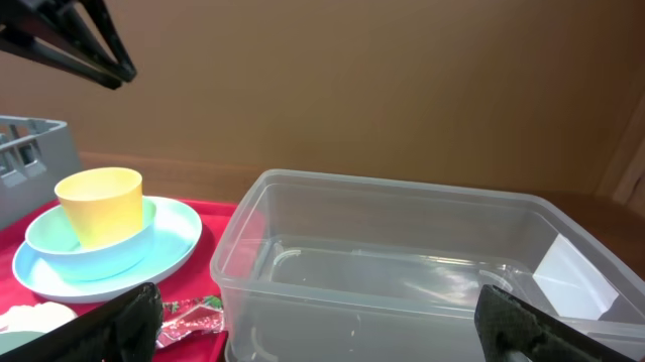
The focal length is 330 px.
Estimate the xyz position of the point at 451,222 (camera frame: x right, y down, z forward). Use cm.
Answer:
(14.5, 4.6, 36.9)

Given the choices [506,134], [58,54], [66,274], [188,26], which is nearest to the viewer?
[58,54]

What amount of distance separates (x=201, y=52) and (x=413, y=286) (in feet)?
1.602

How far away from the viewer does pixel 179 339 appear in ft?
0.867

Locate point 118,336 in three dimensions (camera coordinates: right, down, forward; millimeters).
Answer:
(-47, 36, 75)

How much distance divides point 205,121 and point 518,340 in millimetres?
604

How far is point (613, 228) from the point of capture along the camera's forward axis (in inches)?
20.51

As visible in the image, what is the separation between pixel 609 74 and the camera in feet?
1.732

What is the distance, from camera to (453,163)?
61.1 centimetres

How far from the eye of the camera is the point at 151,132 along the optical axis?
0.616 m

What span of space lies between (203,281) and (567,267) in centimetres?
35.6

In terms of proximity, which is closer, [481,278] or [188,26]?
[481,278]

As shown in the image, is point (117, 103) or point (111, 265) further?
point (117, 103)

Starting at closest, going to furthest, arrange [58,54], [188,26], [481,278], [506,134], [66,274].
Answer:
[58,54] → [66,274] → [481,278] → [188,26] → [506,134]

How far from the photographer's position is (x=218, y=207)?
1.511 ft

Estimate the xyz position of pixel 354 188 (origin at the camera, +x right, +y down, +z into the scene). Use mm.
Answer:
(35, 8, 358)

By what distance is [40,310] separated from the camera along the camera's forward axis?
0.855ft

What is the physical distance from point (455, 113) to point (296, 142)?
11.30 inches

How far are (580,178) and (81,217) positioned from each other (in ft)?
2.547

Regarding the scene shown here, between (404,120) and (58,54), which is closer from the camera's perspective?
(58,54)

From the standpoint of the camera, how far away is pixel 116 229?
329 millimetres

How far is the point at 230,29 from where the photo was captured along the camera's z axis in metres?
0.529

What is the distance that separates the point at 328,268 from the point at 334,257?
0.021m
